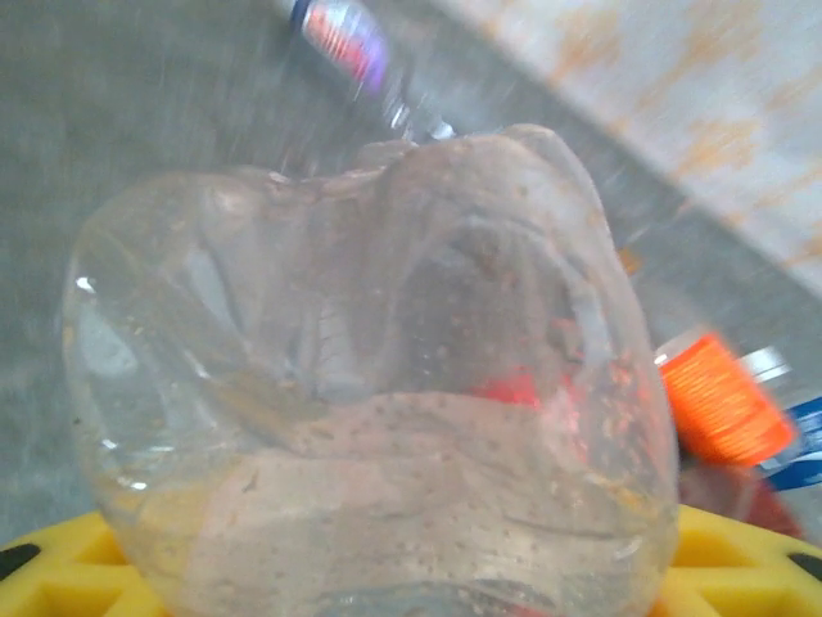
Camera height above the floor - 0.268 metres
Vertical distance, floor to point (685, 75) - 0.063 metres
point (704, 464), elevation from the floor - 0.030 metres
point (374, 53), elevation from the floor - 0.052 metres
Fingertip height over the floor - 0.175 metres
